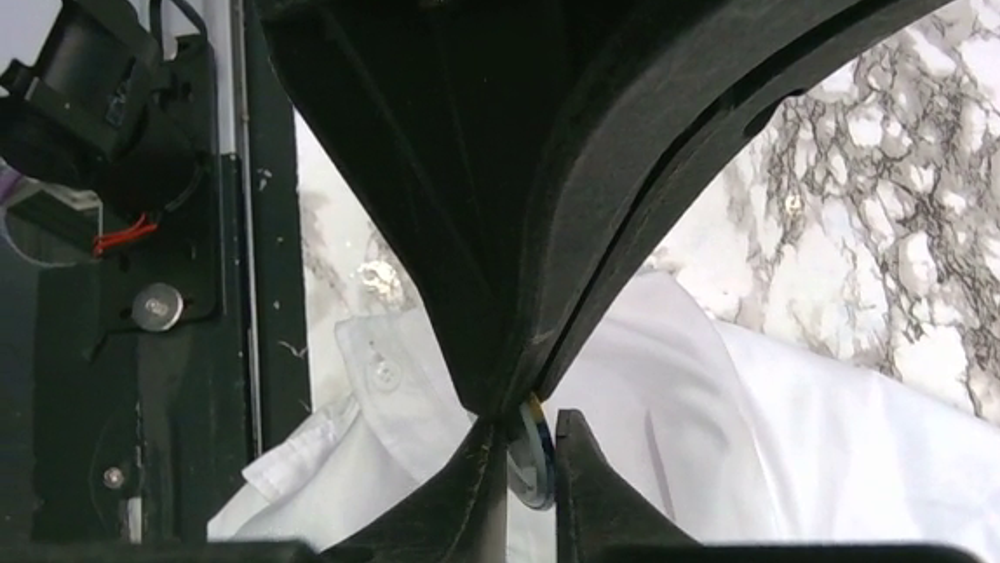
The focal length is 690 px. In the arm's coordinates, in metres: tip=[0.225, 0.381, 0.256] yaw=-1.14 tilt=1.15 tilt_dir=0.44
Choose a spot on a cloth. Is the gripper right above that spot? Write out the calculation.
Cloth: at (779, 436)
Going straight down, the gripper lands at: (534, 427)
Gap right in the picture ≈ 0.113 m
Gap up in the picture ≈ 0.024 m
Picture right, in the arm's axes = (cos(yaw), sin(yaw)) = (cos(-1.14), sin(-1.14)) = (0.418, -0.909)
Picture up, in the arm's axes = (-sin(yaw), cos(yaw)) = (0.909, 0.418)
Move = gap right * picture right + gap up * picture up = 0.113 * (0.418, -0.909) + 0.024 * (0.909, 0.418) = (0.069, -0.093) m
New position = tip + move = (0.225, 0.381) + (0.069, -0.093) = (0.294, 0.288) m
Distance to move = sqrt(0.069^2 + (-0.093)^2) = 0.116 m
Lined up (within 0.02 m)? 0.116 >= 0.02, so no
